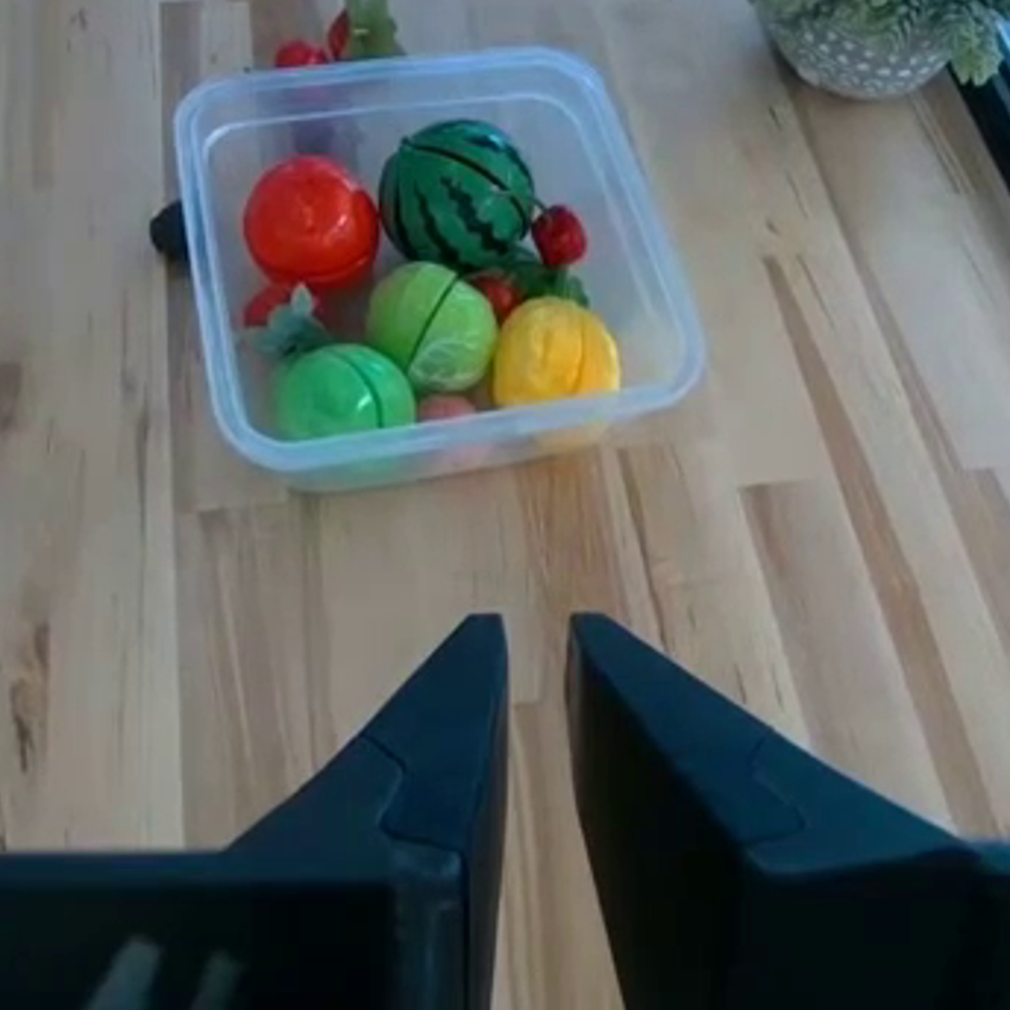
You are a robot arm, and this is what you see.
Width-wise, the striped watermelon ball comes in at 6.3 centimeters.
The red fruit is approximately 5.6 centimeters in width.
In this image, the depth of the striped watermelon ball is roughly 38.0 centimeters.
